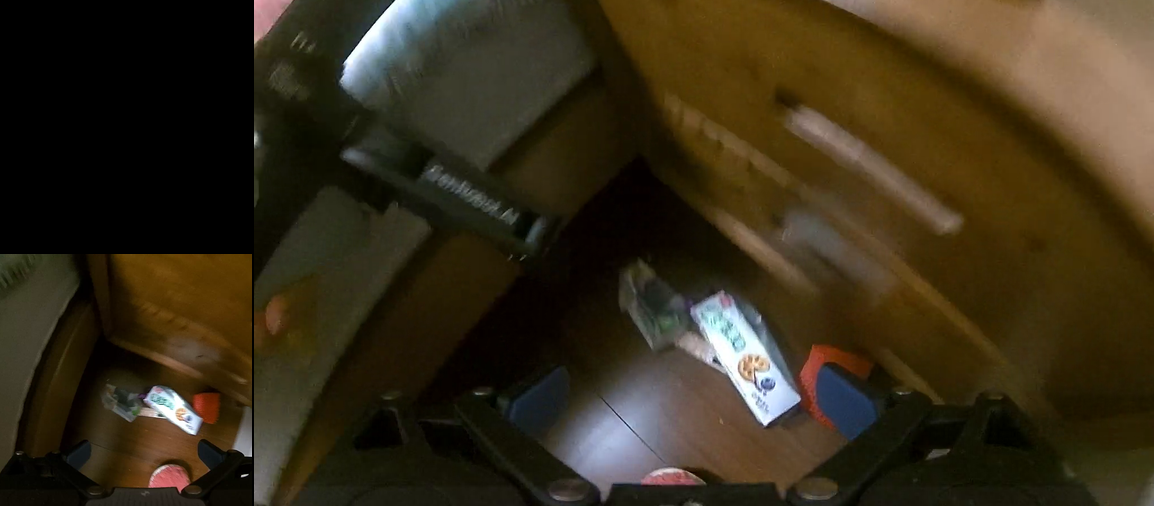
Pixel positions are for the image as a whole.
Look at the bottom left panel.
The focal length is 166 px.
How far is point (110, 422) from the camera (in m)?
0.47
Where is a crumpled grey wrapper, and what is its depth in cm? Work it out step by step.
Location: (122, 405)
Endpoints: (103, 390), (140, 412)
Span in pixels = √((140 − 103)² + (412 − 390)²) = 43 px
True span ≈ 12.1 cm
Depth = focal length × true span / span in pixels = 166 × 12.1 / 43 = 46.7 cm
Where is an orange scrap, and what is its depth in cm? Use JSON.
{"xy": [207, 407], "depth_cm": 48.1}
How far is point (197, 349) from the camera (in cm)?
27.0
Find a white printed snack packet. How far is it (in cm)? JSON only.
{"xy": [173, 412], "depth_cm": 43.5}
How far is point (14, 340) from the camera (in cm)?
11.2
